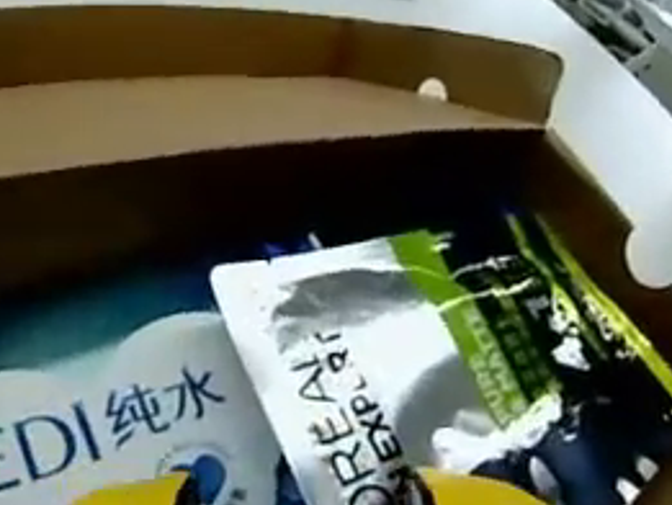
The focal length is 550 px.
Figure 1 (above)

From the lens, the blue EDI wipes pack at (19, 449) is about 12.1 centimeters away.
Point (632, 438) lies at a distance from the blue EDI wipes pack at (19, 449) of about 19.0 centimeters.
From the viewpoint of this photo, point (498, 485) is 10.2 centimeters away.
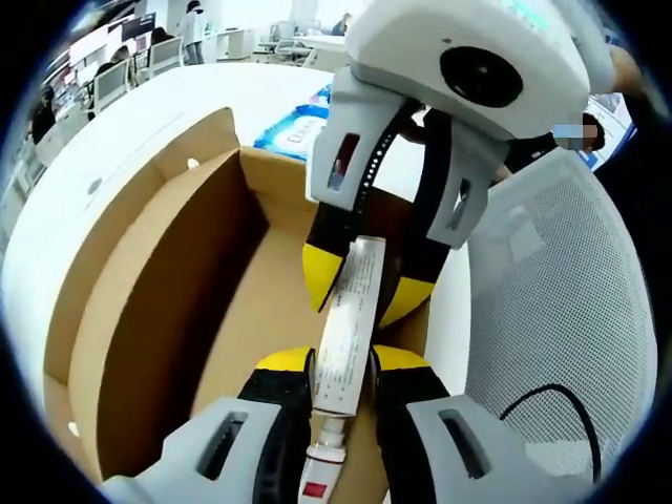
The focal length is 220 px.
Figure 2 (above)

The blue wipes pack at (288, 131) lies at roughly 25.5 centimeters from the camera.
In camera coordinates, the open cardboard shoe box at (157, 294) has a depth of 9.8 centimeters.
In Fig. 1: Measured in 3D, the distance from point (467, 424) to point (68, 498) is 11.0 centimeters.
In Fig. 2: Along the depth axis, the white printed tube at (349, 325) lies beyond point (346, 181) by 3.3 centimeters.
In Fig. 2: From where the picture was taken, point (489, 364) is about 21.4 centimeters away.
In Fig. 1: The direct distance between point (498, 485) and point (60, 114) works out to 17.8 centimeters.
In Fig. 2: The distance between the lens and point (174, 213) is 10.4 centimeters.
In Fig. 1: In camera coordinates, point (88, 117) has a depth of 16.9 centimeters.
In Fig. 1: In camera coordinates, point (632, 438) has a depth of 15.9 centimeters.
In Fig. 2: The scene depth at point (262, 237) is 20.6 centimeters.
